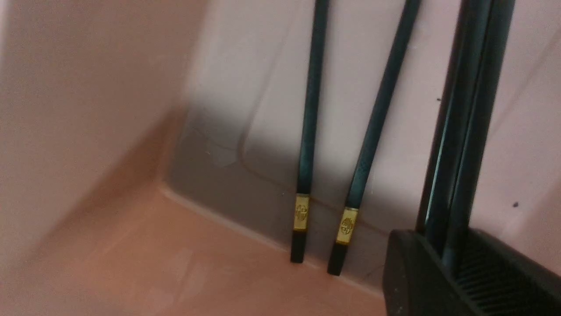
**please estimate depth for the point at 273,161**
I'd say 19.7 cm.

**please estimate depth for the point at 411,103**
I'd say 17.9 cm.

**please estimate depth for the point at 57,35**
I'd say 11.2 cm.

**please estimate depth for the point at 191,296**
I'd say 17.0 cm.

